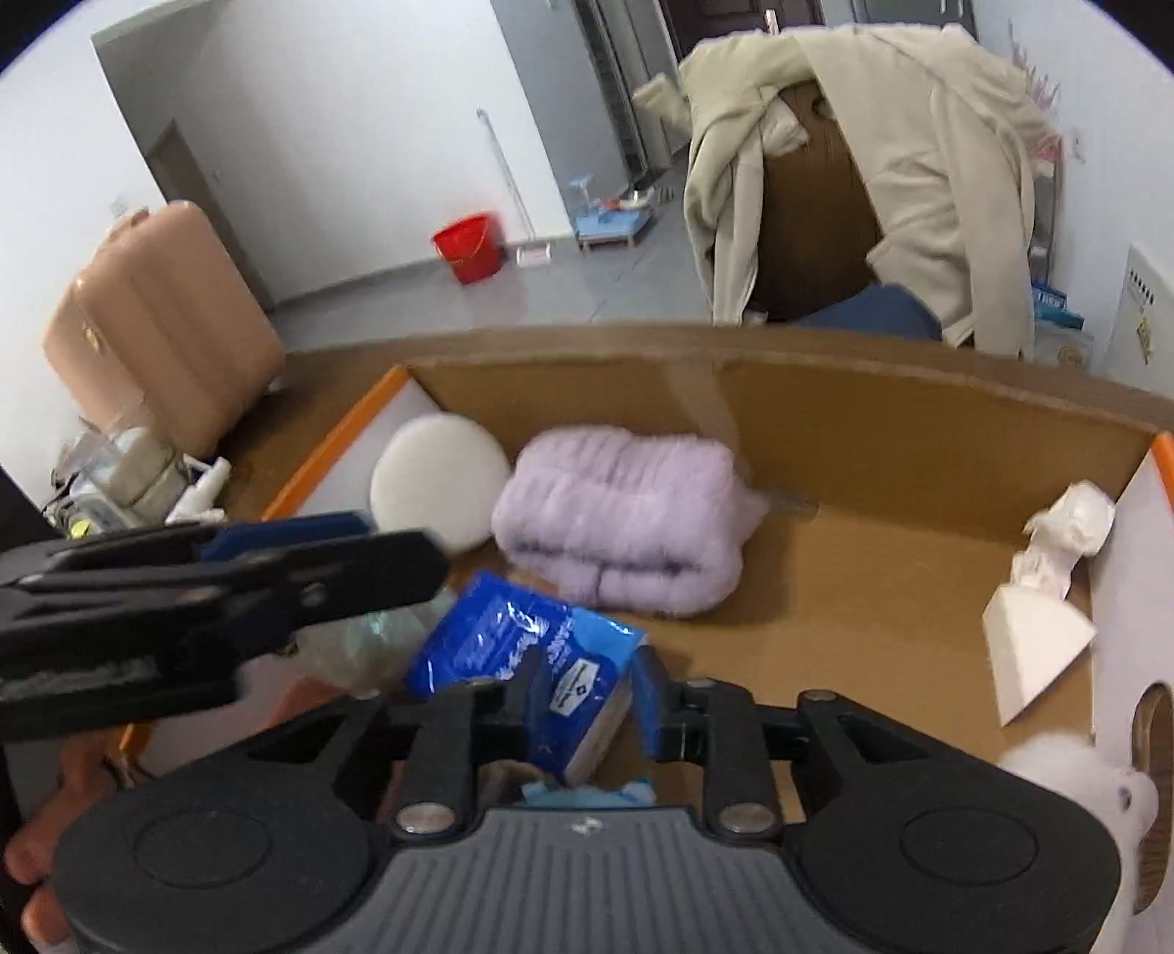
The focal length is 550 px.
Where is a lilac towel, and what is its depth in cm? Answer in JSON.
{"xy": [624, 529], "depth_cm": 18.6}
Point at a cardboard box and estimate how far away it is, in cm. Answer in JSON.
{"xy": [918, 412], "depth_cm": 15.7}
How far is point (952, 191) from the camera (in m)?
0.477
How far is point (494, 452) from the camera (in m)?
0.234
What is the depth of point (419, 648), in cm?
18.2
